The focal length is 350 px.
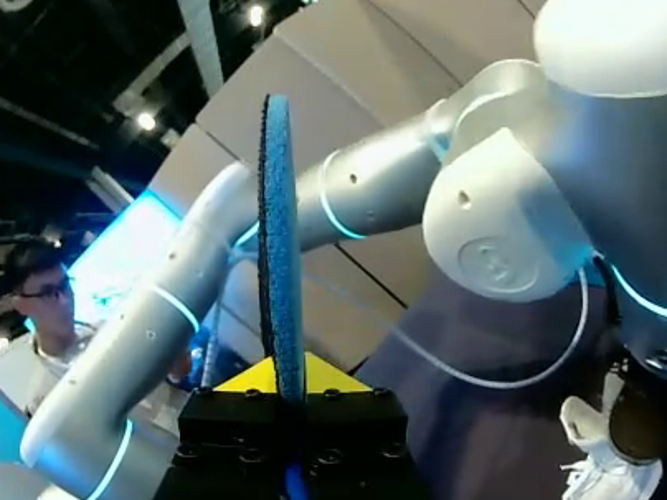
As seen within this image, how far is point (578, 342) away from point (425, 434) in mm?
333

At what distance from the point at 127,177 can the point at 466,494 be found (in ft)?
22.574

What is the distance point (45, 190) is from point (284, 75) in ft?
18.305

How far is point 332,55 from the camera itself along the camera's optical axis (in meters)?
1.734

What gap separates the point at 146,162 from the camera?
5.754 metres

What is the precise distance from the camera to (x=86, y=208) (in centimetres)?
529.2

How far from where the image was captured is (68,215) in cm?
515.5

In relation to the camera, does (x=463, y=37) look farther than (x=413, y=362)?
Yes

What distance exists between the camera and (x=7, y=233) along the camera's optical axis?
4.183 m

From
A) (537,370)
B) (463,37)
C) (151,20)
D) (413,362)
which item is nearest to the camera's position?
(537,370)

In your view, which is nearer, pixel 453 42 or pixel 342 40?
pixel 342 40

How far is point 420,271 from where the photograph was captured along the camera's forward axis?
6.825 feet

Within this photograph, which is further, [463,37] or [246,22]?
[246,22]

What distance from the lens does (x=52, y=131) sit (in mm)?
4005

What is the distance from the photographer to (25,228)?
439.5cm

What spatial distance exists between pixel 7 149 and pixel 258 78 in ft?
14.528

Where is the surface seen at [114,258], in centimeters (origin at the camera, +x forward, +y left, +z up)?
(153.9, 111.8, -5.8)

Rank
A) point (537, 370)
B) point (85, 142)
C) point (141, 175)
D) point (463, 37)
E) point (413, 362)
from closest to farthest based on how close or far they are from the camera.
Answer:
point (537, 370), point (413, 362), point (463, 37), point (85, 142), point (141, 175)

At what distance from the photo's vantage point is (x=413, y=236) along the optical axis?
2.010 m

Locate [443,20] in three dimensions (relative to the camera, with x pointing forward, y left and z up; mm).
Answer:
(1886, -786, 1509)

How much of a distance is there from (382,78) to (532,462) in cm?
196.4

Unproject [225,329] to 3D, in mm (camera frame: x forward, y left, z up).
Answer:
(2055, 662, -501)

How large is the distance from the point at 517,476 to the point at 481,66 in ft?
7.825
